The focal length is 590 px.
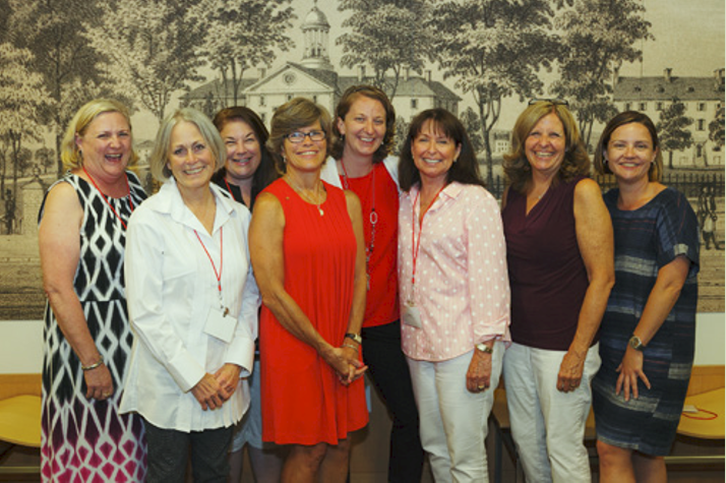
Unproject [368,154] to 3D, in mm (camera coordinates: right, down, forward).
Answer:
(27, -418, 2834)

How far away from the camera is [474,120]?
12.1 feet

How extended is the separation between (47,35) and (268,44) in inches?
51.1

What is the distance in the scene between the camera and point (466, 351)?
251 centimetres

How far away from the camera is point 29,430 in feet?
10.6

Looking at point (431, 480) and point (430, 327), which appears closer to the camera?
point (430, 327)

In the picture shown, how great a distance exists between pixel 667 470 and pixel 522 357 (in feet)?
6.13

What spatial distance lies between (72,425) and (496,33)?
3.08 meters

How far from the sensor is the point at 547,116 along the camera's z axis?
2.60 metres

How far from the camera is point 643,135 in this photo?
2.60 metres

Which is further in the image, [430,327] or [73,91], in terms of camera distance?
[73,91]

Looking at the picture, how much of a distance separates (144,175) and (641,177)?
2816mm

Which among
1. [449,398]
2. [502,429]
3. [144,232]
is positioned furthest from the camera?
[502,429]

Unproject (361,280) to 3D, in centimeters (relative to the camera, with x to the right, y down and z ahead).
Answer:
(-1, 17, 258)

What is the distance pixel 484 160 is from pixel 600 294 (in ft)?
4.83

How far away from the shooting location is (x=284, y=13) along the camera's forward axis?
140 inches

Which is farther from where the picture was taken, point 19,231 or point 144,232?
point 19,231

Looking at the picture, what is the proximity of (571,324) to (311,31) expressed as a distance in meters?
2.27

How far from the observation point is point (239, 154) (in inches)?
113

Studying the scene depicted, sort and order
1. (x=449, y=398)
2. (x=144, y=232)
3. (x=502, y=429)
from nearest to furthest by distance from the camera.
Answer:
(x=144, y=232) → (x=449, y=398) → (x=502, y=429)

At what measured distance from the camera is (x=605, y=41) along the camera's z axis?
3.66m

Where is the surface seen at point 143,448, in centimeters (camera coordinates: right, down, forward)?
(-94, 89, 254)

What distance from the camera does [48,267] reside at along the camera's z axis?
2.35 meters
